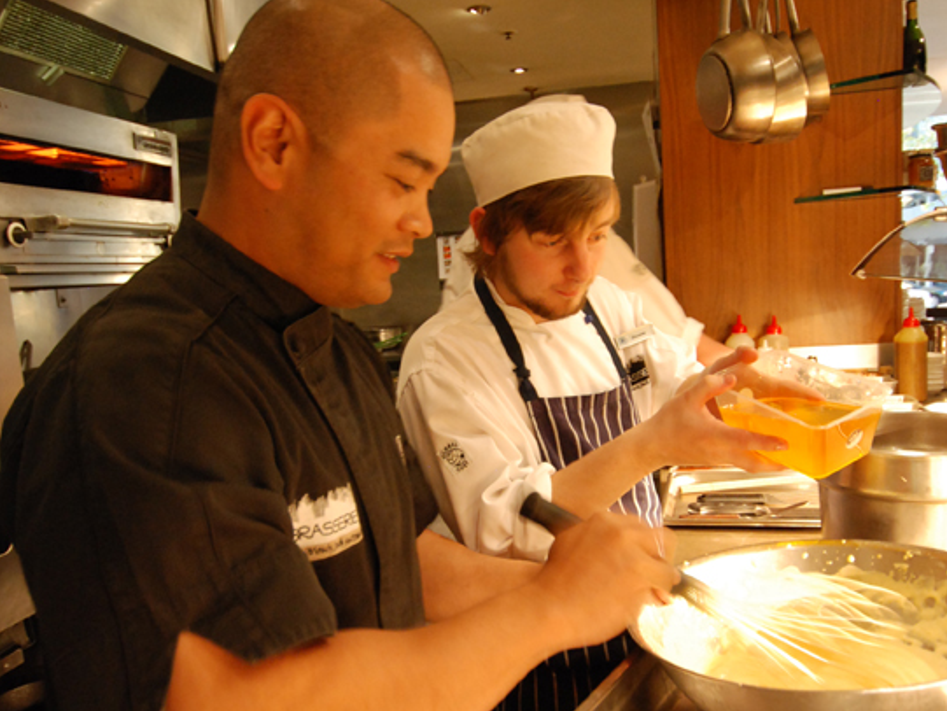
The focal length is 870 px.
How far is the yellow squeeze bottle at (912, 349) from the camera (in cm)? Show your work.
Opposite edges: (911, 308), (911, 397)
Physical size ≈ 29.2 cm
Size in pixels = 397 - 308 = 89 px
Distance from the camera = focal length × physical size / size in pixels = 870 × 29.2 / 89 = 285.4 cm
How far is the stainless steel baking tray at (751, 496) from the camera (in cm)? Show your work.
Opposite edges: (664, 497), (819, 501)
Physical size ≈ 35.5 cm
Size in pixels = √((819 - 664)² + (501 - 497)²) = 155 px
Distance from the camera = focal length × physical size / size in pixels = 870 × 35.5 / 155 = 199.3 cm
